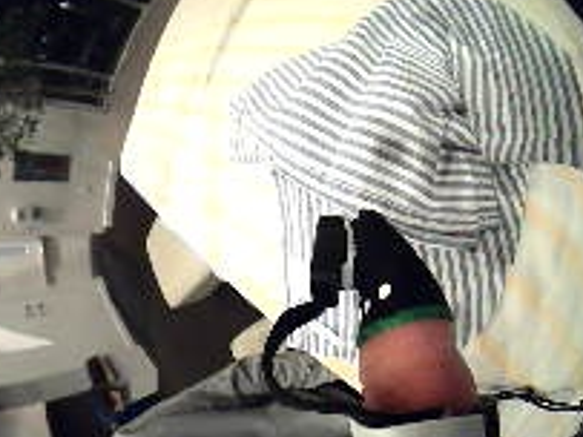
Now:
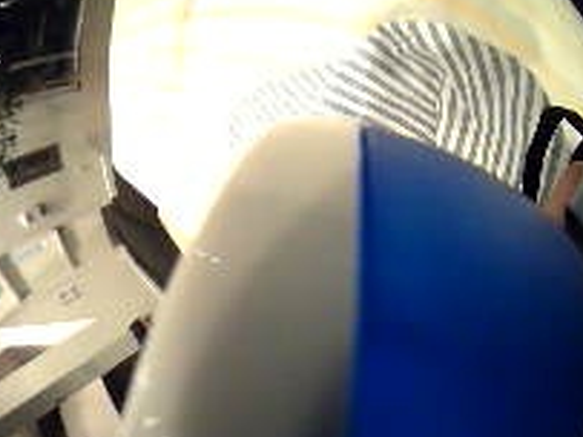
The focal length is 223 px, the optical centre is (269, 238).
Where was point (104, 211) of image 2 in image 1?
[94, 238]
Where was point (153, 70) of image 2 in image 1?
[191, 67]
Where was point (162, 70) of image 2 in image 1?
[199, 66]
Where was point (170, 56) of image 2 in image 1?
[211, 54]
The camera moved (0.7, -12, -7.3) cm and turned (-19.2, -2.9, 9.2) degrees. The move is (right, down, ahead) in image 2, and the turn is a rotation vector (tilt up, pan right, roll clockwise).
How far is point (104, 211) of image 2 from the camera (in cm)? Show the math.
Match in image 1: (94, 238)
Lens distortion: too large to triangulate
Depth by eye ≈ 280.6 cm
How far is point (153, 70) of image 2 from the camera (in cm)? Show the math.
Match in image 1: (191, 67)
Lens distortion: too large to triangulate
Depth by eye ≈ 33.6 cm
